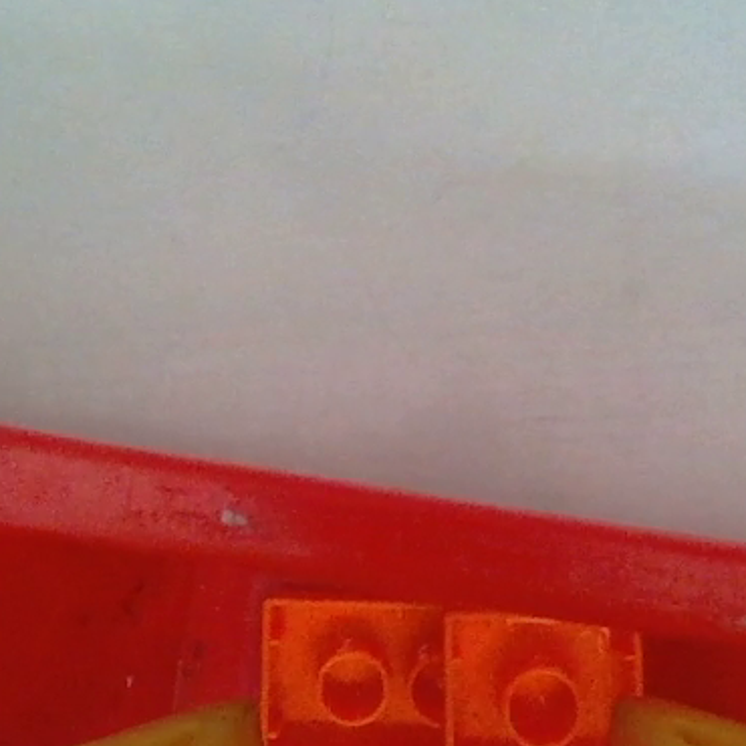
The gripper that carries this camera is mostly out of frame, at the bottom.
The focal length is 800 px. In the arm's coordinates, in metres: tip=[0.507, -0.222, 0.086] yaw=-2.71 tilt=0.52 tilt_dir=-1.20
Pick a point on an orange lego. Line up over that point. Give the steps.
Orange lego: pixel (351, 702)
Spot straight below the gripper: (426, 662)
Gap right in the image ≈ -0.013 m
Gap up in the image ≈ -0.007 m
Image right, in the arm's axes = (cos(yaw), sin(yaw)) = (cos(-2.71), sin(-2.71)) = (-0.908, -0.418)
Image up, in the arm's axes = (-sin(yaw), cos(yaw)) = (0.418, -0.908)
Move = gap right × image right + gap up × image up = -0.013 × (-0.908, -0.418) + (-0.007) × (0.418, -0.908) = (0.009, 0.012) m
Target = tip + move = (0.507, -0.222) + (0.009, 0.012) = (0.516, -0.210) m
Distance to move = √(0.009² + 0.012²) = 0.015 m
Lined up to begin with (within 0.02 m)? 0.015 < 0.02, so yes
